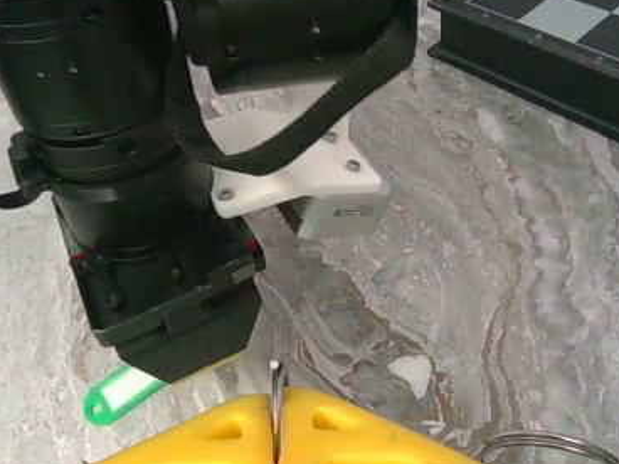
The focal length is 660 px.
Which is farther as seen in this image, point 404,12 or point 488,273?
point 488,273

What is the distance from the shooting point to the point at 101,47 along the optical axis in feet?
0.539

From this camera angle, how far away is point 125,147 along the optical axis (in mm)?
191

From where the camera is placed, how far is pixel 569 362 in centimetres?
31.3

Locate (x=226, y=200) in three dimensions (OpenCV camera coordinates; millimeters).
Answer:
(-30, -11, 237)

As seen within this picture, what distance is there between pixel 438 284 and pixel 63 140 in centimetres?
21.9

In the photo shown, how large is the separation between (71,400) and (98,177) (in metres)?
0.174

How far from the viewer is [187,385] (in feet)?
1.069

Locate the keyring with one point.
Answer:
(276, 375)

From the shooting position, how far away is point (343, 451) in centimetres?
7.6

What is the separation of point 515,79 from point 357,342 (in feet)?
0.697

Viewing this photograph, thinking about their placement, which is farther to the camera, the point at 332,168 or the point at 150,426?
the point at 150,426

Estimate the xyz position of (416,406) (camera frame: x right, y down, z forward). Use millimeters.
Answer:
(48, 78, 308)

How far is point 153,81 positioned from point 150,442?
12.8cm

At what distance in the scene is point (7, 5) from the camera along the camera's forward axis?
0.148m

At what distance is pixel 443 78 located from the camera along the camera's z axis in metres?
0.453

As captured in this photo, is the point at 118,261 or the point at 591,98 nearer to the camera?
the point at 118,261

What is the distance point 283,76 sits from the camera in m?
0.173
